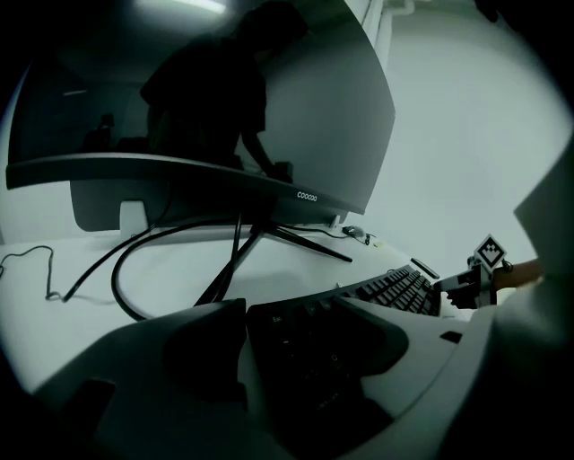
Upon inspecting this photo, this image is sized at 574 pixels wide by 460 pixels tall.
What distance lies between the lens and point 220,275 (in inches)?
5.32

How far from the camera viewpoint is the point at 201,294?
0.390ft

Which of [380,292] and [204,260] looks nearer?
[380,292]

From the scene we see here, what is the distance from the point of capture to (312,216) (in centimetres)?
43.9

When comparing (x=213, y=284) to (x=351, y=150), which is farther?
(x=351, y=150)

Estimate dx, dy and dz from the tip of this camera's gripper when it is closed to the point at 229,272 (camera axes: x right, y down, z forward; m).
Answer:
(-0.075, -0.007, 0.031)

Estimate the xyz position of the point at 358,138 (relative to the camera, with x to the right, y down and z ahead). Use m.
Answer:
(0.130, -0.175, 0.213)

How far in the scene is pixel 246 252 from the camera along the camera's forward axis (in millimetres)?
192

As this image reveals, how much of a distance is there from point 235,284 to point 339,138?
9.88 inches

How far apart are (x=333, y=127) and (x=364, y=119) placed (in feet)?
0.372

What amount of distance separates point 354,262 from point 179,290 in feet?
1.109

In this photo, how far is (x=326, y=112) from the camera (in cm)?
14.0

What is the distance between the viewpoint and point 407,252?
618mm

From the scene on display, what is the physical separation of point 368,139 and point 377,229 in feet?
2.076

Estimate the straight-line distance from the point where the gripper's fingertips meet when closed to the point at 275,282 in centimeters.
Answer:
7.0

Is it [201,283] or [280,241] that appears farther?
[280,241]

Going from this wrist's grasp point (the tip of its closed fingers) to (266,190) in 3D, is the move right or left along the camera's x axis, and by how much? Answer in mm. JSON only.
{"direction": "left", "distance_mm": 32}

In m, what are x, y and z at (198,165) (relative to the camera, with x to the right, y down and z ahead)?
(-0.070, -0.050, 0.087)

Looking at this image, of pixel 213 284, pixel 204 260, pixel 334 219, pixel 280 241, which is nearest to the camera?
pixel 213 284

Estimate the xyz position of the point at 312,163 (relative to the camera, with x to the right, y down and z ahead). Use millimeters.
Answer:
(30, -91, 169)

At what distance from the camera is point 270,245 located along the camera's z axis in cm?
25.7

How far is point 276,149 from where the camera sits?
0.128 meters

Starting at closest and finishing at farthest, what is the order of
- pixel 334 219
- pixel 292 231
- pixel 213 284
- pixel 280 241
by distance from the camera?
pixel 213 284, pixel 280 241, pixel 292 231, pixel 334 219

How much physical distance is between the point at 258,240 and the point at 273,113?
0.676 feet

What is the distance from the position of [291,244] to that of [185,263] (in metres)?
0.200

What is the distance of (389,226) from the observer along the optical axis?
0.681 meters

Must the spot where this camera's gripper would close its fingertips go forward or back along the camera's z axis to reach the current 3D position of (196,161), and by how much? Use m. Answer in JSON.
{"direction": "back", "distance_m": 0.024}
